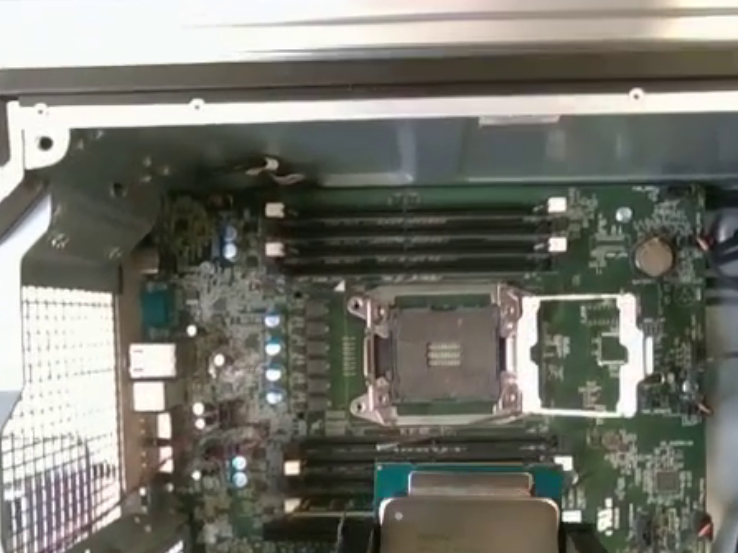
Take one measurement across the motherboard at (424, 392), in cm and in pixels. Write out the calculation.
Physical size ~ 28.3 cm
Opposite edges: (187, 395), (703, 390)
Size in pixels = sqrt((703 - 187)**2 + (395 - 390)**2) = 516 px
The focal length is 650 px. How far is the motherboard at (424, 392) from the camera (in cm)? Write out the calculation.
Distance = focal length * physical size / size in pixels = 650 * 28.3 / 516 = 35.6 cm
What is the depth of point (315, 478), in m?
0.350
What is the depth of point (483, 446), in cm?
35.7
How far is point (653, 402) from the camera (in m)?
0.359
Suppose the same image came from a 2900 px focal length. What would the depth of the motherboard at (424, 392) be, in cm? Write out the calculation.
Distance = focal length * physical size / size in pixels = 2900 * 28.3 / 516 = 159.1 cm
